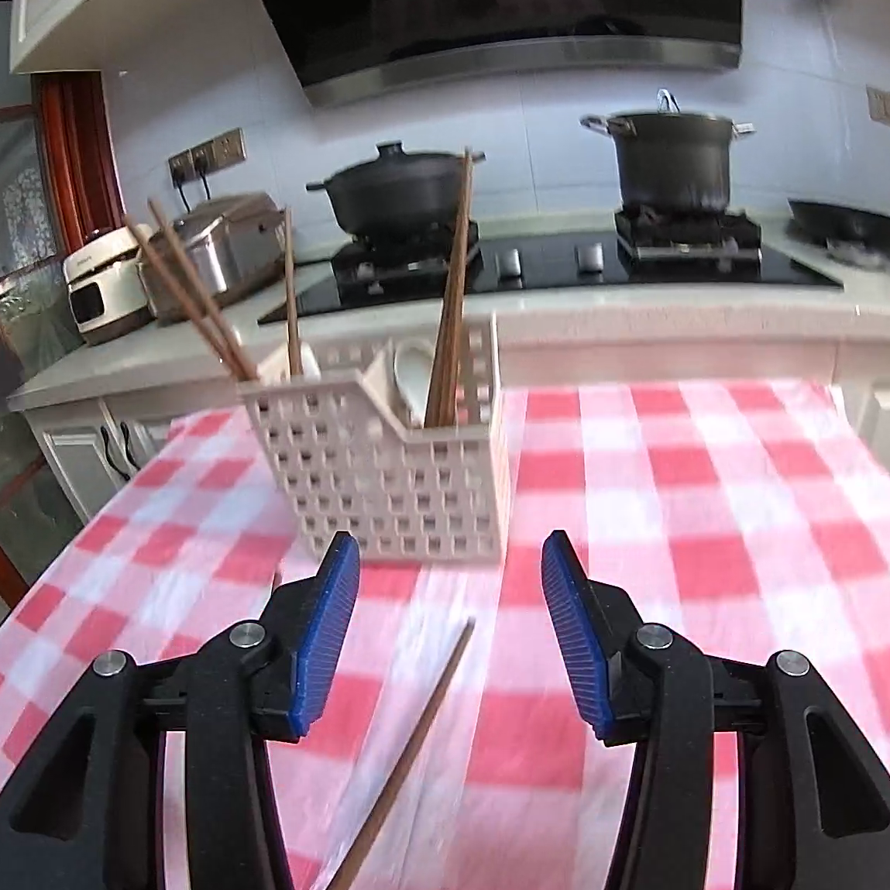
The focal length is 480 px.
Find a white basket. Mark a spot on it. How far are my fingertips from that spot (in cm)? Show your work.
Where the fingertips would meet: pixel (452, 560), depth ~ 12.9 cm
White basket: pixel (414, 495), depth ~ 28.2 cm
Forward = object depth - fingertip depth = 28.2 - 12.9 = 15.3 cm
Right of the fingertips ~ -2.2 cm
Down from the fingertips ~ 0.3 cm
Straight-line distance = sqrt(forward**2 + right**2 + down**2) = sqrt(15.3**2 + (-2.2)**2 + 0.3**2) = 15.5 cm
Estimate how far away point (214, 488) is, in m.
0.451
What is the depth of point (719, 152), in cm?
53.2
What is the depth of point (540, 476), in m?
0.388
